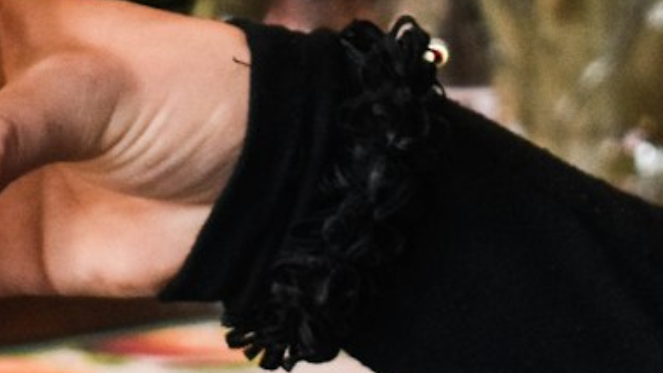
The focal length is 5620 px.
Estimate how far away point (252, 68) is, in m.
1.484
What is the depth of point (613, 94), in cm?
230.5
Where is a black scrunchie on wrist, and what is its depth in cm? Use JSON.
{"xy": [315, 184], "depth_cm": 147.5}
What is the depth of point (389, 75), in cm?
149.9
